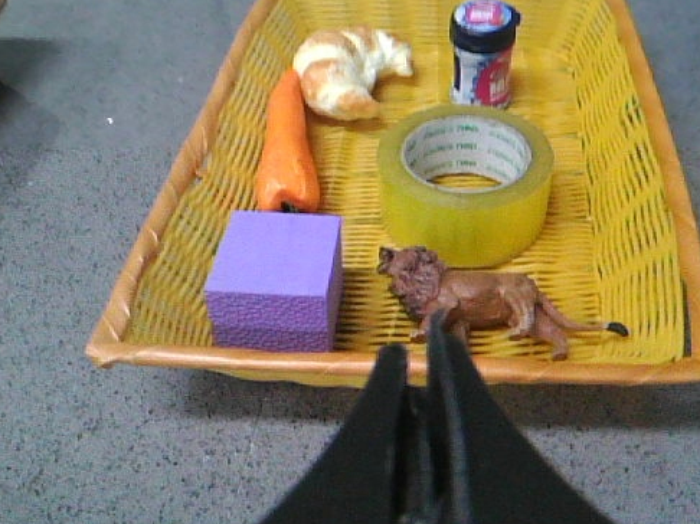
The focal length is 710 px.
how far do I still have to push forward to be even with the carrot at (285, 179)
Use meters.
0.323 m
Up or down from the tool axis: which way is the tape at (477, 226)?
down
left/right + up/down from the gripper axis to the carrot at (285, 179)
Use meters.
left 0.084 m, then down 0.072 m
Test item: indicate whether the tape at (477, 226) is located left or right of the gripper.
right
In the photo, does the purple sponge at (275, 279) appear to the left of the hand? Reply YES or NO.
YES
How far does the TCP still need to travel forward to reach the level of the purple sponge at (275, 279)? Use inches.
8.4 in
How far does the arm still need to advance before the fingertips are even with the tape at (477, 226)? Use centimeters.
28.0 cm
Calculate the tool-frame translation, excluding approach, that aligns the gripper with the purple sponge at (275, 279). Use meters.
left 0.070 m, then down 0.086 m
